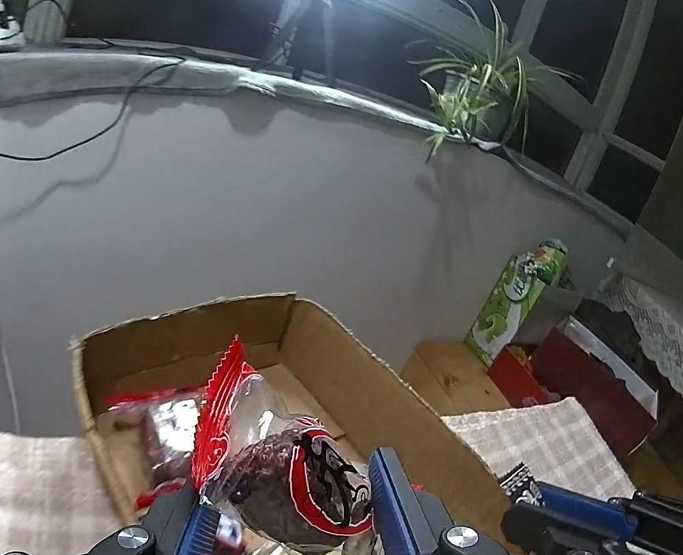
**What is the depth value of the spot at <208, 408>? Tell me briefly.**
10.0 centimetres, roughly.

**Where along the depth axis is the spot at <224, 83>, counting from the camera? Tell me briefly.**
Roughly 48.8 centimetres.

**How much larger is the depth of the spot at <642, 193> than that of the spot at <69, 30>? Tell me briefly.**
Roughly 82.4 centimetres farther from the camera.

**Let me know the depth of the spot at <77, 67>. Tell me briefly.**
It's roughly 39.7 centimetres from the lens.

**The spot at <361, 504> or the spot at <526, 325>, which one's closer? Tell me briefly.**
The spot at <361, 504>, it seems.

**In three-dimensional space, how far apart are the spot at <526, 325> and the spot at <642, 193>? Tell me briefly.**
Estimated: 152.9 centimetres.

